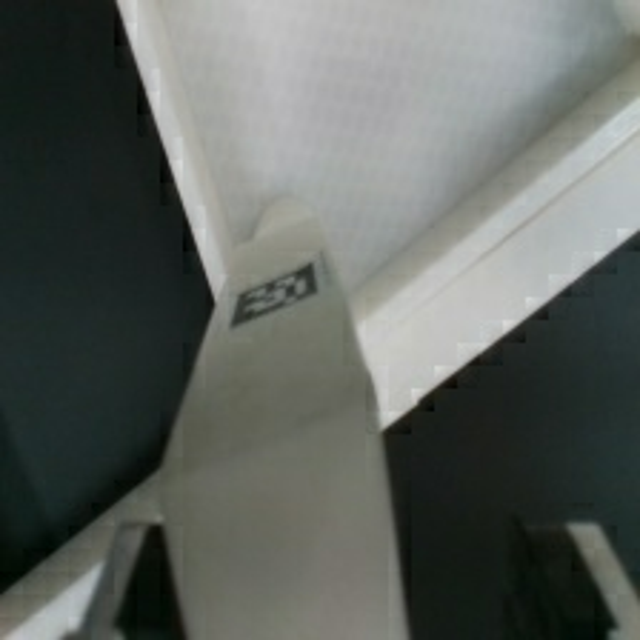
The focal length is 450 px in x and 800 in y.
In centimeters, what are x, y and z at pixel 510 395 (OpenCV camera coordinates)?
(8.8, 2.2, 21.5)

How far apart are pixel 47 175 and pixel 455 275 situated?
165mm

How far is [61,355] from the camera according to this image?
7.76 inches

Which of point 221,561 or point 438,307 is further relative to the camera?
point 438,307

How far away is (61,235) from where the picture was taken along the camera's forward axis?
188 millimetres

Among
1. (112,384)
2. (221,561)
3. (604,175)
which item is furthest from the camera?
(112,384)

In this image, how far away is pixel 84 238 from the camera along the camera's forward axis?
18.9 centimetres

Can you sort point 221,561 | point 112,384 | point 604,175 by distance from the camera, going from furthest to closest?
point 112,384 > point 604,175 > point 221,561

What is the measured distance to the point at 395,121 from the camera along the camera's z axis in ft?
0.616

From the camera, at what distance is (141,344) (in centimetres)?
19.9

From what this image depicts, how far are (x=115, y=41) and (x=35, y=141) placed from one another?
0.040 metres

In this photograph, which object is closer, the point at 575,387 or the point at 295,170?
the point at 295,170

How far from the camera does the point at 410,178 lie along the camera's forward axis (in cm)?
19.2

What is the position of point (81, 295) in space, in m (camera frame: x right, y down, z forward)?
(-0.104, -0.005, 0.193)

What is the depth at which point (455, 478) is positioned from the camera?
22.1 cm

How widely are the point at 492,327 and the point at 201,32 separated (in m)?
0.131

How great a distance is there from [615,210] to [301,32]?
5.03 inches

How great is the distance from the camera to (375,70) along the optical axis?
0.184 meters

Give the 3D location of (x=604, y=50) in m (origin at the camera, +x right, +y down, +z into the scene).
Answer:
(0.116, -0.062, 0.188)

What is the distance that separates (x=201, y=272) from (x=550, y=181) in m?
0.141

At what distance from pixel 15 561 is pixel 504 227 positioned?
0.234 metres

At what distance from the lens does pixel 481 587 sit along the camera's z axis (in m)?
0.233
